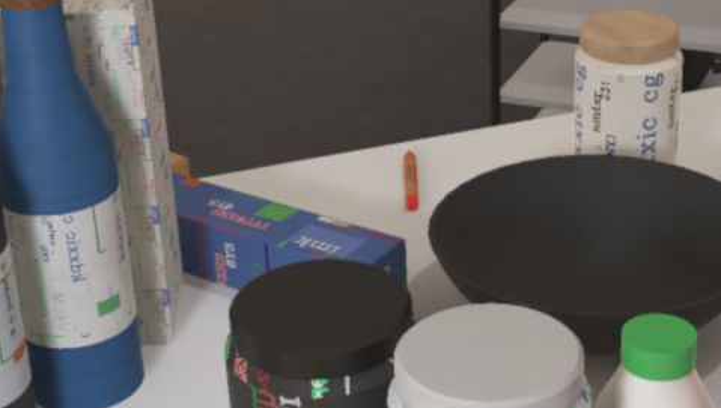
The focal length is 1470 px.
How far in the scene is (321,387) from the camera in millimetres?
603

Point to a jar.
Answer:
(628, 86)

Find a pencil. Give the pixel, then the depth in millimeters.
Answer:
(411,181), 977 millimeters

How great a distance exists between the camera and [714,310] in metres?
0.749

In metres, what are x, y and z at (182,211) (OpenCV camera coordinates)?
(-0.105, 0.004, 0.884)

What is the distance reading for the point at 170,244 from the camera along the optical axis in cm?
84.1

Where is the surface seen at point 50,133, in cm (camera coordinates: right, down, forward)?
(-14.7, -3.4, 70.8)

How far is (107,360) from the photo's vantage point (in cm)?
76.4

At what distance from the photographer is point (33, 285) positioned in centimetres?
74.1

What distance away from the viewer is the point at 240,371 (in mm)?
620

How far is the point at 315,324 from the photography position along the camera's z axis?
2.016ft

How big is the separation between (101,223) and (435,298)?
215 millimetres

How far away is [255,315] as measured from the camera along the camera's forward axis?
623 mm
